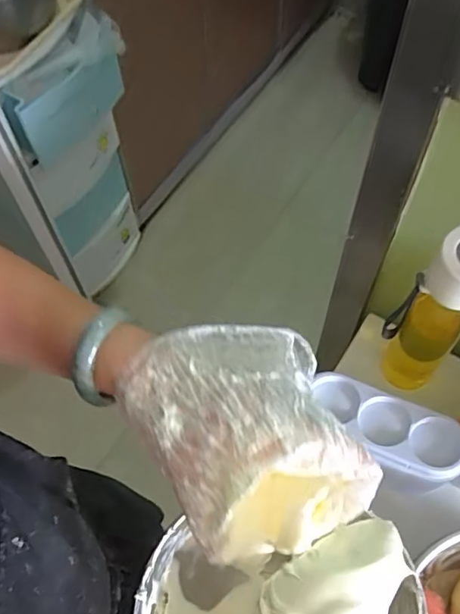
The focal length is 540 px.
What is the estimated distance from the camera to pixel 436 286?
573mm

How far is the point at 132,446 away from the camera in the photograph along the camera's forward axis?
40.85 inches

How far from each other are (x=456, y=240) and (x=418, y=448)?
9.03 inches

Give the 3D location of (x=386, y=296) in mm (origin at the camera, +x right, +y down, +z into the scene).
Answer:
(224, -2, 789)

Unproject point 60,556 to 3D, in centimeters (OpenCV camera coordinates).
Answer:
(-11.1, 16.2, 32.2)

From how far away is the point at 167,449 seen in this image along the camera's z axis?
326 millimetres

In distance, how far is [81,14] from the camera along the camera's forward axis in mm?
1294

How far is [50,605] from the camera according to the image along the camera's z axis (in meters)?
0.298

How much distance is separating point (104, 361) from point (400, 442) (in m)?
0.403

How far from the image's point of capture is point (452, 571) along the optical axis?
1.972 feet

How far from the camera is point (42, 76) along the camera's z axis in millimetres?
1280

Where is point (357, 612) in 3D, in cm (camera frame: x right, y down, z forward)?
(6.9, 16.5, 25.4)

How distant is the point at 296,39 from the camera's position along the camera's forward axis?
95.23 inches

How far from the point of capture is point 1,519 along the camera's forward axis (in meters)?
0.268
